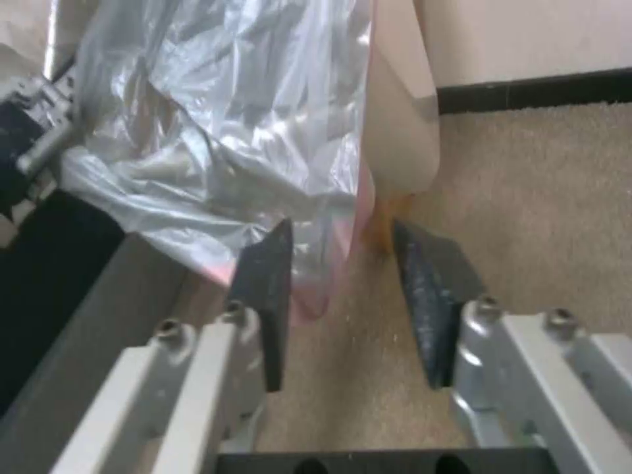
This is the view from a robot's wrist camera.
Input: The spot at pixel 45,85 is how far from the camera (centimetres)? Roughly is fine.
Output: Roughly 20 cm.
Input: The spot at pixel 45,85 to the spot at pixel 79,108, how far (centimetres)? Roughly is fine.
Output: Approximately 2 cm.
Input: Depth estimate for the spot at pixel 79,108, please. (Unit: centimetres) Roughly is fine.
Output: Estimated at 21 cm.
